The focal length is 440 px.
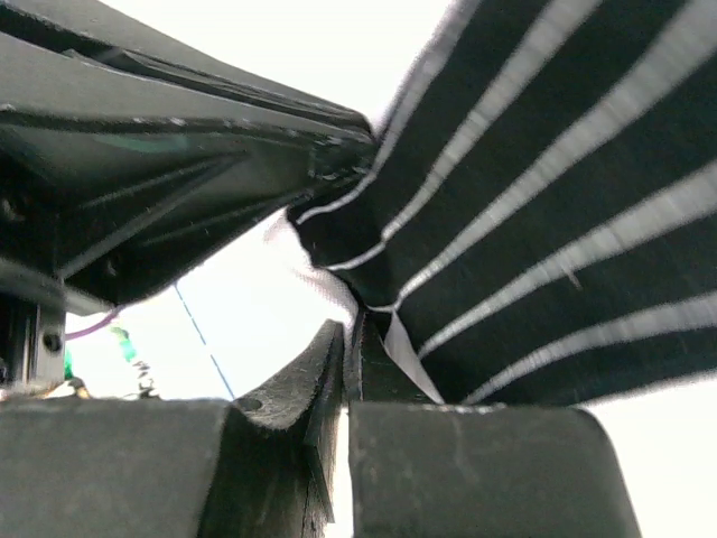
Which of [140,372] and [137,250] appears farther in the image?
[140,372]

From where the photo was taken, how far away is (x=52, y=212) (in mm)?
99

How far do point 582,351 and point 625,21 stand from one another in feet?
0.20

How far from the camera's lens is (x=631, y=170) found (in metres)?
0.07

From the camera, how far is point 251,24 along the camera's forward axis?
0.15 metres

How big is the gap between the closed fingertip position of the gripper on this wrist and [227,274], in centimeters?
13.4

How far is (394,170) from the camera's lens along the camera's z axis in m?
0.12

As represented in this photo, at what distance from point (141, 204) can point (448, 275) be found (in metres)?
0.07

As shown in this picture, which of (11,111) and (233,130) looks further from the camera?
(233,130)

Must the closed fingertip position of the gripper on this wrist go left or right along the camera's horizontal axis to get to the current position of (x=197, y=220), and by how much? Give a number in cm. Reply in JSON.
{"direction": "left", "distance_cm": 4.1}

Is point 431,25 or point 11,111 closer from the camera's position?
point 11,111

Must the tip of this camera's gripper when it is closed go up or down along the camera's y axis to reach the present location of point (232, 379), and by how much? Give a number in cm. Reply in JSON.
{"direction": "down", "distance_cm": 6.9}

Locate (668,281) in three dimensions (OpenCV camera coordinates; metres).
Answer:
(0.052, 0.003, 0.075)

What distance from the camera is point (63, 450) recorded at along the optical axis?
0.03 m

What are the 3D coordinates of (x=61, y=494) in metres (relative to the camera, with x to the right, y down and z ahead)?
(-0.021, 0.016, 0.030)

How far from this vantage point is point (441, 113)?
0.327ft

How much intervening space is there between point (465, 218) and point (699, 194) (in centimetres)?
4.5

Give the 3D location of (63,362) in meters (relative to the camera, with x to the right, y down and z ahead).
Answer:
(-0.075, 0.024, 0.107)

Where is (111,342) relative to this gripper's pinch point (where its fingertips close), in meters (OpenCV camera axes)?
(-0.478, 0.124, 0.674)

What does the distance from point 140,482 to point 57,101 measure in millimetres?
69

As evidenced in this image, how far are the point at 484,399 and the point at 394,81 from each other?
86 millimetres

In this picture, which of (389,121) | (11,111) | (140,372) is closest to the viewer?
(11,111)

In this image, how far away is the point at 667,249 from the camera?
73 mm

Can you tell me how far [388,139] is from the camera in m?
0.12

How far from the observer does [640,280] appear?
0.08 metres

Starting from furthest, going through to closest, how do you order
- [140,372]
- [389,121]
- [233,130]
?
1. [140,372]
2. [389,121]
3. [233,130]

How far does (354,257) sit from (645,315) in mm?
77
